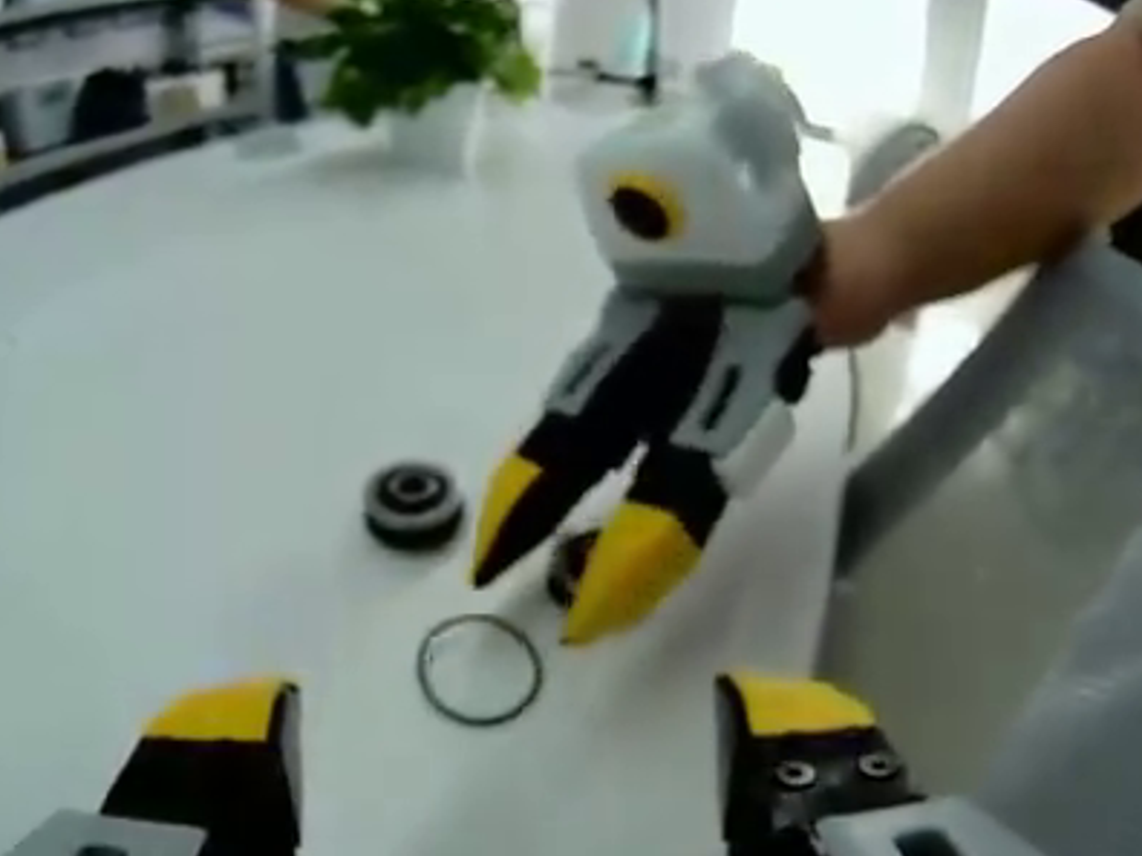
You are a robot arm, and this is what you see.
Input: With the gripper opened to 3cm, will the small wheel at (408, 505) fit between the fingers? (Y/N)
Output: N
Input: how far between the small wheel at (408, 505) and the white pot at (439, 139)
Output: Approx. 72.8cm
